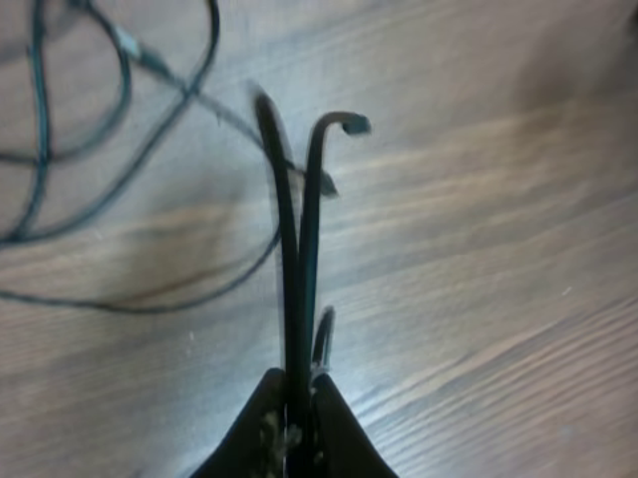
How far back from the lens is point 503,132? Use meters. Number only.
0.318
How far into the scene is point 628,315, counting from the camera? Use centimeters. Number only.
36.1
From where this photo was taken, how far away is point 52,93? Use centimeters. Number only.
25.2
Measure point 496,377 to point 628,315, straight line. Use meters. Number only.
0.125
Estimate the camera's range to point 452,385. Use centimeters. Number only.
33.3
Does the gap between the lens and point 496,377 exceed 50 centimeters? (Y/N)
N
